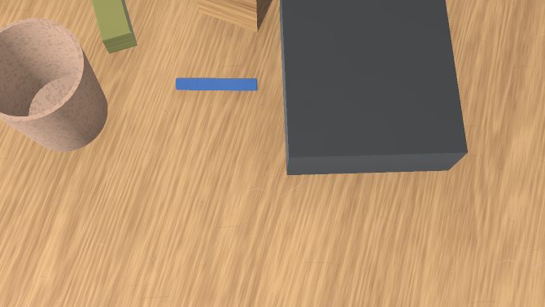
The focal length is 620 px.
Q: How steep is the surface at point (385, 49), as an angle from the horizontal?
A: about 0 degrees
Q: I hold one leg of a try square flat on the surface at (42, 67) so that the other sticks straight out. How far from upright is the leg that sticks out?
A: about 86 degrees
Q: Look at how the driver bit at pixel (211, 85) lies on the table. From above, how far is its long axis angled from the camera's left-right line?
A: about 1 degree
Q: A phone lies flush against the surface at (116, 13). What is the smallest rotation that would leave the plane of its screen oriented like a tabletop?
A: about 0 degrees
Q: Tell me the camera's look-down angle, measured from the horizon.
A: about 74 degrees
